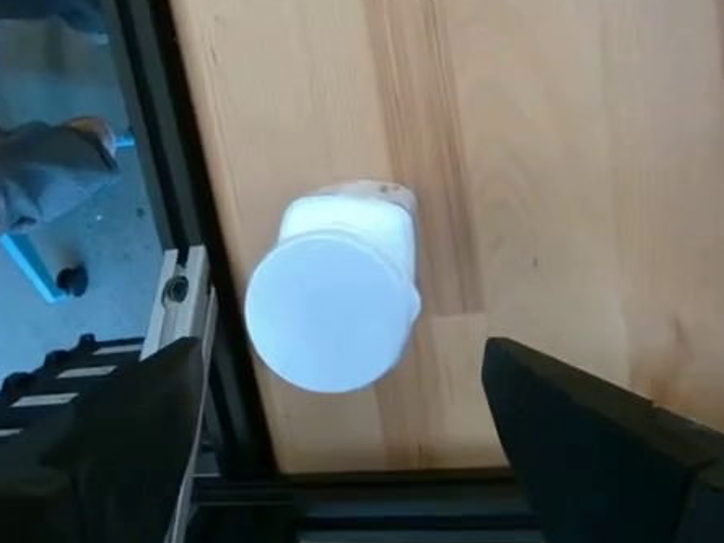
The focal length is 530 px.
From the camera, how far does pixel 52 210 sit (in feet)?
1.96

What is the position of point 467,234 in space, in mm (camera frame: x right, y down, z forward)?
(38, -13, 197)

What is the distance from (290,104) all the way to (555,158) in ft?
0.31

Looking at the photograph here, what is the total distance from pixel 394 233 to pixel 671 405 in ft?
0.44

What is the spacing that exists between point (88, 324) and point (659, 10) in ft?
4.02

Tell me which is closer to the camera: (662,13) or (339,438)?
(662,13)

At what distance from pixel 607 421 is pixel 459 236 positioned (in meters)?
0.13

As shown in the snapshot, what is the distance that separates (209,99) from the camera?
200 mm

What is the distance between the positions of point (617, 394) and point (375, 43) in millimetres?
147

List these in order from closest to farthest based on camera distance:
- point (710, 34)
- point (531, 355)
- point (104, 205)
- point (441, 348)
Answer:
point (531, 355), point (710, 34), point (441, 348), point (104, 205)

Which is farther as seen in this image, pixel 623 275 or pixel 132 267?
pixel 132 267

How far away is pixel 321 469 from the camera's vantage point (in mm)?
232

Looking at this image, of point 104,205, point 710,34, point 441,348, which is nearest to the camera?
point 710,34

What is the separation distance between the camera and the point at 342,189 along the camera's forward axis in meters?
0.19

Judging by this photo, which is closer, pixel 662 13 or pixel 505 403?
pixel 505 403

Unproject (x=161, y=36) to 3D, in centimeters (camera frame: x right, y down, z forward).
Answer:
(-7.6, -8.9, 19.3)

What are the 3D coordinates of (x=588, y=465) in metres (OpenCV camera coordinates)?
(0.031, 0.027, 0.077)

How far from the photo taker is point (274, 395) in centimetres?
22.8

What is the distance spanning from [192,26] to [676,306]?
0.658 feet

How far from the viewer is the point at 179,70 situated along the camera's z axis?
0.20 m

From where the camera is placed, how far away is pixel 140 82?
198 millimetres

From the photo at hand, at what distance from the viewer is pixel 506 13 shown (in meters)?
0.18

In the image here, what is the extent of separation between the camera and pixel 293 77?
7.58 inches
